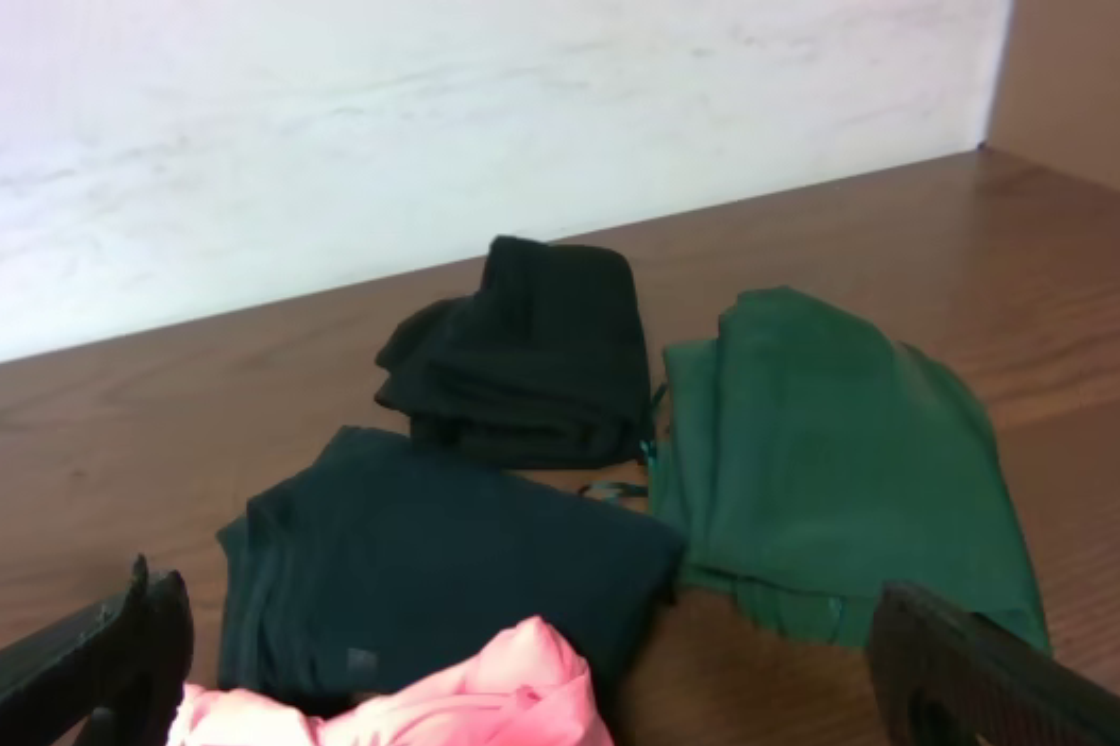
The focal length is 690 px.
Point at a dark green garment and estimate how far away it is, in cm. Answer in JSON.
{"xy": [827, 487], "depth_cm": 26.2}
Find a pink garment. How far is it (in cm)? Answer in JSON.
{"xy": [498, 710], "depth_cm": 20.6}
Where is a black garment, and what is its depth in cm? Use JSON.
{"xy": [517, 383], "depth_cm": 34.3}
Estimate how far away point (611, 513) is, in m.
0.290
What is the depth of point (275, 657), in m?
0.280
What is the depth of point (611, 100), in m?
0.579
